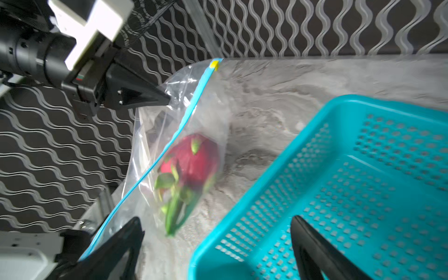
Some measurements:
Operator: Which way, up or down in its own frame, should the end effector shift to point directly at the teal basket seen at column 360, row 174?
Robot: Down.
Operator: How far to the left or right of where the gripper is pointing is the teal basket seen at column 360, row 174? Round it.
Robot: 0.25 m to the right.
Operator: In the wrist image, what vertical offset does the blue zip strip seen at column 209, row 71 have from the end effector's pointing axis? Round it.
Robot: 0.07 m up.
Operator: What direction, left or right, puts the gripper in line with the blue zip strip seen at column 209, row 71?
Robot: Left.
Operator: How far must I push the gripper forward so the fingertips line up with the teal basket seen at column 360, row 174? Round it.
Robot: About 0.16 m.
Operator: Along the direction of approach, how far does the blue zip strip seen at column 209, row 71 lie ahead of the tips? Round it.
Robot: About 0.15 m.
